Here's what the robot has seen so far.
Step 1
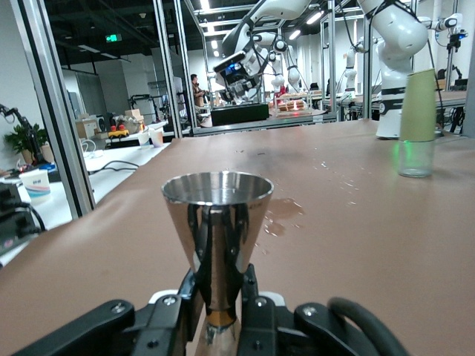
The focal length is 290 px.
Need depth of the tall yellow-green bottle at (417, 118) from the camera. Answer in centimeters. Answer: The tall yellow-green bottle at (417, 118) sits about 62.4 cm away.
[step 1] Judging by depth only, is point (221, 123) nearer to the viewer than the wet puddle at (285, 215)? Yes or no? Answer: no
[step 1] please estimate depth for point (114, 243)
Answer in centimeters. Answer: Somewhere near 50.2 cm.
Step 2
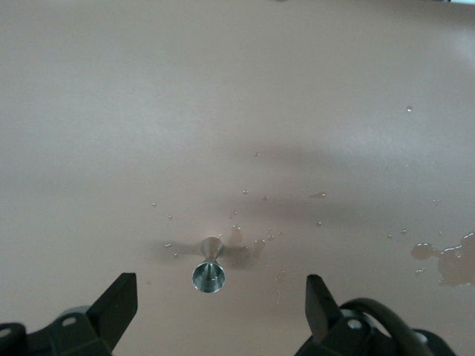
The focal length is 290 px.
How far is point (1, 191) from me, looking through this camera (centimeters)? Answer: Close to 49.6 cm.
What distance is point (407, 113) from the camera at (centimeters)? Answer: The depth is 50.6 cm.
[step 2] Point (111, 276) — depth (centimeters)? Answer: 52.7 cm from the camera.
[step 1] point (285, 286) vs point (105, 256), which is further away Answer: It would be point (105, 256).
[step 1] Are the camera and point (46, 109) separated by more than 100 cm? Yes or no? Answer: no
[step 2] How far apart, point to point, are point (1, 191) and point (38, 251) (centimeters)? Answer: Around 12.1 cm, point to point.
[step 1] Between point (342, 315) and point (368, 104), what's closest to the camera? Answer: That's point (342, 315).
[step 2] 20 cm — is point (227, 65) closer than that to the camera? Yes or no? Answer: no
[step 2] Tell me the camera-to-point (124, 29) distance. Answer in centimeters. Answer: It's roughly 46.7 cm from the lens.
